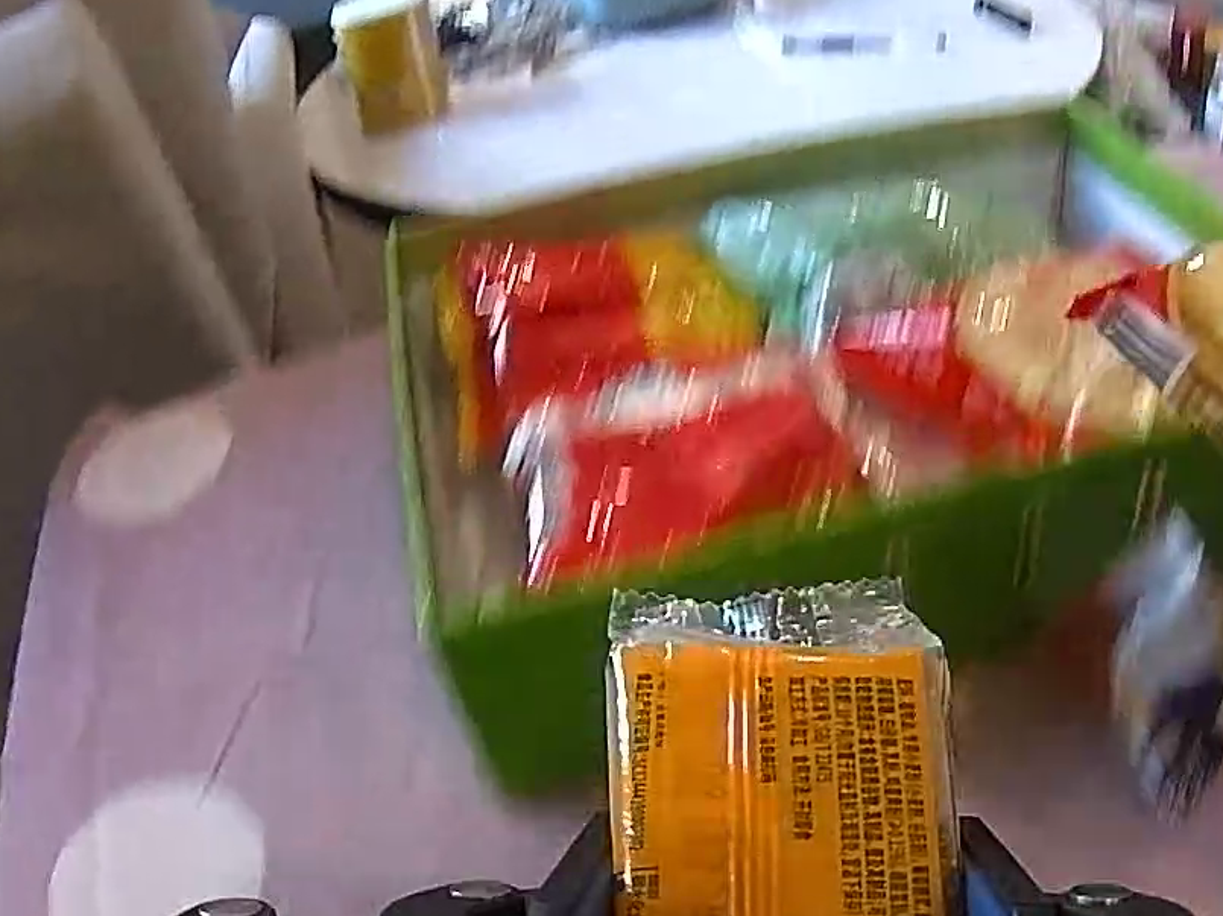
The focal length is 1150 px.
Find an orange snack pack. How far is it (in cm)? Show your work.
Location: (778, 881)
Edges: (615, 871), (954, 868)
Size in pixels = √((954 − 615)² + (871 − 868)²) = 339 px
Real size ≈ 3.9 cm
Depth = focal length × real size ÷ size in pixels = 1150 × 3.9 ÷ 339 = 13.2 cm
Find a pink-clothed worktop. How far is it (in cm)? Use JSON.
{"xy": [246, 623], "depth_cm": 34.4}
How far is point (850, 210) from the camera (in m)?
0.38
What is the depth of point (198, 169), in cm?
53.4
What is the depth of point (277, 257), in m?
0.71
